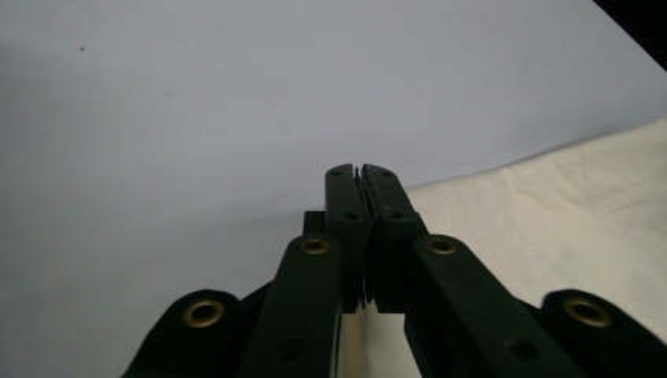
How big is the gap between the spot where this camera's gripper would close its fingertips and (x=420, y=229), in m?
0.029

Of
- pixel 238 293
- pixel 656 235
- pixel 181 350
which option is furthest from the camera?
pixel 656 235

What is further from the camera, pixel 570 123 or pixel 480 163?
pixel 570 123

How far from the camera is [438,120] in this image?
0.225 m

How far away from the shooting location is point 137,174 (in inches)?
6.15

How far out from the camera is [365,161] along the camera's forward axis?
194mm

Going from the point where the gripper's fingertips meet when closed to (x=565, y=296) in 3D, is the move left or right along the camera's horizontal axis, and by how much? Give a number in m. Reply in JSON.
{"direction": "right", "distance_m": 0.034}

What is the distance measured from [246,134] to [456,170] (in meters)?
0.126

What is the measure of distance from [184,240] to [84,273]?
38 mm

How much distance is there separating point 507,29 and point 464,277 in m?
0.321

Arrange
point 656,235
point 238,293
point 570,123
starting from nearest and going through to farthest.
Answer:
point 238,293, point 656,235, point 570,123

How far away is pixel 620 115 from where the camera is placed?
289 millimetres

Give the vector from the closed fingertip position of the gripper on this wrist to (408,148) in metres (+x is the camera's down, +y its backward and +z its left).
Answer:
(-0.032, -0.093, -0.036)

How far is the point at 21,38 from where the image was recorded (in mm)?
175

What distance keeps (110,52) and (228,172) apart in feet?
0.321

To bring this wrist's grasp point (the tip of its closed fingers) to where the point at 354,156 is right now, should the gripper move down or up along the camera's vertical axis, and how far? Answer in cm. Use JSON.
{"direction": "up", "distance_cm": 2.6}

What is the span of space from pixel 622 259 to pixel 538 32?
0.740ft

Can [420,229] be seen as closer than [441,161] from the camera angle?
Yes

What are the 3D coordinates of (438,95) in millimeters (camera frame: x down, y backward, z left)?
(-66, -238, -73)

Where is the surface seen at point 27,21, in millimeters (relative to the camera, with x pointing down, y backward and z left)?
(-89, -181, 163)

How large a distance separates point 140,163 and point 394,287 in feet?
0.438

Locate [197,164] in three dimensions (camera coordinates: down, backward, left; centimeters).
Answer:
(-1.2, -16.6, 6.6)

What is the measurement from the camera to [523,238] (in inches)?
7.68

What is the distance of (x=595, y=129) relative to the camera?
26.9 centimetres

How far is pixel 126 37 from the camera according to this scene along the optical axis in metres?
0.193

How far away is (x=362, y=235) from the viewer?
84 millimetres
